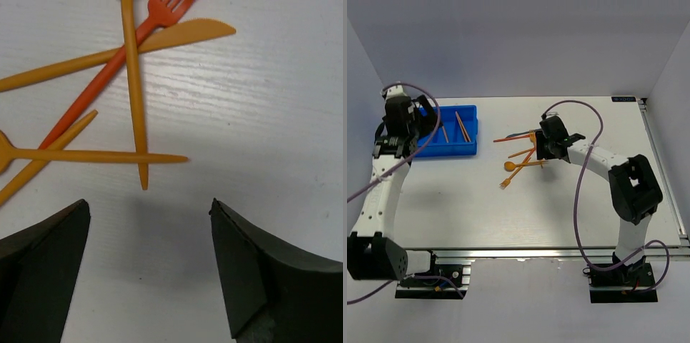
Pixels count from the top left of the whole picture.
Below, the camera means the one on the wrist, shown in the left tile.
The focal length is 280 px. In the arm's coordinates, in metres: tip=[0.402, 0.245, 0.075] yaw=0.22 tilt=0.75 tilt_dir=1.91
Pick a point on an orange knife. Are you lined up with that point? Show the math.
Orange knife: at (112, 53)
Where the gripper would land if lowered vertically: (161, 186)
Offset right in the image: about -0.034 m
Offset up in the image: about 0.093 m
Image right, in the arm's axes = (cos(yaw), sin(yaw)) = (cos(0.22), sin(0.22)) = (0.976, 0.218)
Image up, in the arm's axes = (-sin(yaw), cos(yaw)) = (-0.218, 0.976)
Move = offset right * image right + offset up * image up = -0.034 * (0.976, 0.218) + 0.093 * (-0.218, 0.976) = (-0.053, 0.083) m
Target = tip + move = (0.402, 0.245) + (-0.053, 0.083) = (0.349, 0.328) m
Distance to move = sqrt((-0.053)^2 + 0.083^2) = 0.098 m
Lined up (within 0.02 m)? 0.098 >= 0.02, so no
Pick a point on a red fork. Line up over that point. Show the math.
Red fork: at (112, 68)
Where the gripper would land if lowered vertically: (161, 186)
Offset right in the image: about -0.033 m
Offset up in the image: about 0.082 m
Image right, in the arm's axes = (cos(yaw), sin(yaw)) = (cos(0.22), sin(0.22)) = (0.976, 0.218)
Image up, in the arm's axes = (-sin(yaw), cos(yaw)) = (-0.218, 0.976)
Move = offset right * image right + offset up * image up = -0.033 * (0.976, 0.218) + 0.082 * (-0.218, 0.976) = (-0.050, 0.073) m
Target = tip + move = (0.402, 0.245) + (-0.050, 0.073) = (0.352, 0.318) m
Distance to move = sqrt((-0.050)^2 + 0.073^2) = 0.088 m
Lined up before moving (within 0.02 m)? 0.088 >= 0.02, so no
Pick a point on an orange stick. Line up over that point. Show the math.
Orange stick: at (134, 94)
Where the gripper would land if lowered vertically: (161, 186)
Offset right in the image: about -0.017 m
Offset up in the image: about 0.065 m
Image right, in the arm's axes = (cos(yaw), sin(yaw)) = (cos(0.22), sin(0.22)) = (0.976, 0.218)
Image up, in the arm's axes = (-sin(yaw), cos(yaw)) = (-0.218, 0.976)
Move = offset right * image right + offset up * image up = -0.017 * (0.976, 0.218) + 0.065 * (-0.218, 0.976) = (-0.031, 0.060) m
Target = tip + move = (0.402, 0.245) + (-0.031, 0.060) = (0.371, 0.305) m
Distance to move = sqrt((-0.031)^2 + 0.060^2) = 0.068 m
Lined up before moving (within 0.02 m)? 0.068 >= 0.02, so no
